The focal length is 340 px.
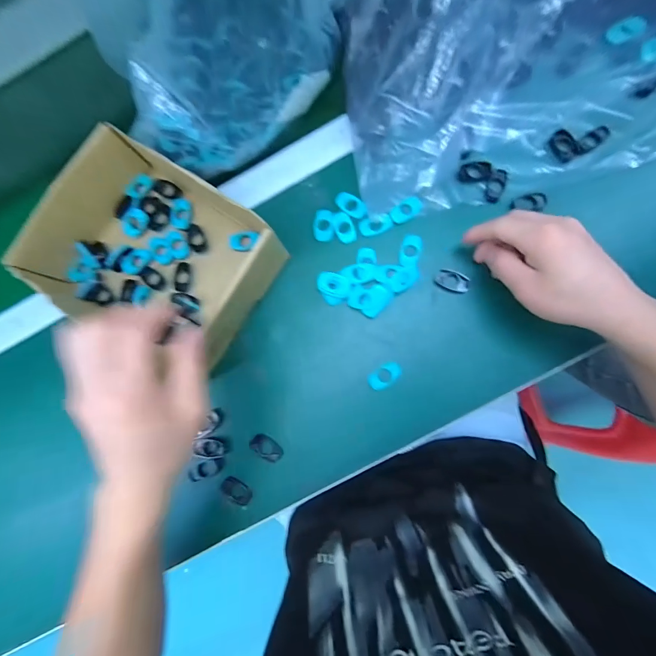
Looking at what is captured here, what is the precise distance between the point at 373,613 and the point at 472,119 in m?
0.46

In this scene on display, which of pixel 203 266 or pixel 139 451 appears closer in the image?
pixel 139 451

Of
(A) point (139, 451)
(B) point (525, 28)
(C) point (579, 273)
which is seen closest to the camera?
(A) point (139, 451)

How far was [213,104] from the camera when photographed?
1.152 ft

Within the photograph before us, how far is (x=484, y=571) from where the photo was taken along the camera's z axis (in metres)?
0.27

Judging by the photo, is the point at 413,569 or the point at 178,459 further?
the point at 413,569

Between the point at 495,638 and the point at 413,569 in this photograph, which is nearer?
the point at 495,638

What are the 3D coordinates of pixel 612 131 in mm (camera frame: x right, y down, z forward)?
(276, -190, 331)

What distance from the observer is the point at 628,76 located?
33.4cm

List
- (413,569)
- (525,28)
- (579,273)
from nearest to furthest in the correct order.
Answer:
1. (579,273)
2. (413,569)
3. (525,28)

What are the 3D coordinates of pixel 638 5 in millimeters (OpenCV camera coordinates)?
(293, -304, 321)

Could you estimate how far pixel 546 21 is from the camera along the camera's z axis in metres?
0.34

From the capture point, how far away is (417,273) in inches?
13.34

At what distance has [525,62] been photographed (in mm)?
346

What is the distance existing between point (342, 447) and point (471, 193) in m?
0.33

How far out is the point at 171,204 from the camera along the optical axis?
14.93 inches

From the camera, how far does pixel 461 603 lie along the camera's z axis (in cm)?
25.7

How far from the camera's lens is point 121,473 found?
212 millimetres

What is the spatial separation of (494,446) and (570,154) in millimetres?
344

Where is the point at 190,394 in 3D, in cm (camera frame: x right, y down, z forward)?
(-9.2, 4.4, 22.7)

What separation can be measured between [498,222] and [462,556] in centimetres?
28.1

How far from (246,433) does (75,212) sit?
0.976 ft

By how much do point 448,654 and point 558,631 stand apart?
0.230 feet
